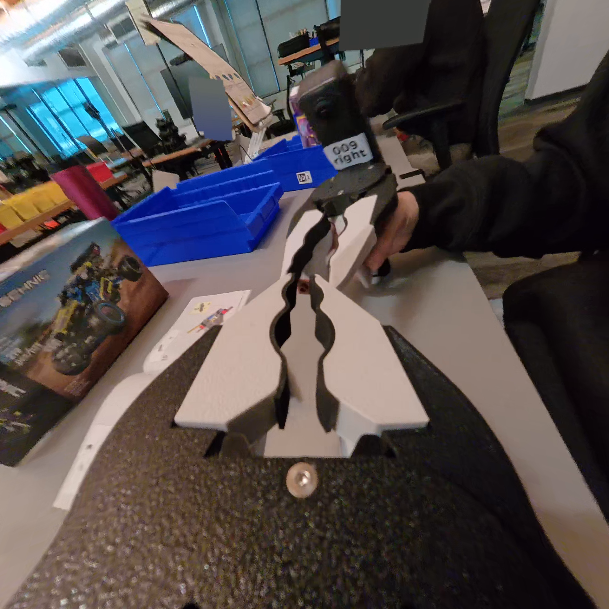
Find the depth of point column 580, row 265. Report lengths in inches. 9.0
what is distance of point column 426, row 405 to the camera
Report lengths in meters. 0.068
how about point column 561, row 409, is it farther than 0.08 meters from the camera yes
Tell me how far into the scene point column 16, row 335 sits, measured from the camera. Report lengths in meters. 0.252
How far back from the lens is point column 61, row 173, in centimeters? 48.5
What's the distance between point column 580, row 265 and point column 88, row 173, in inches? 30.4
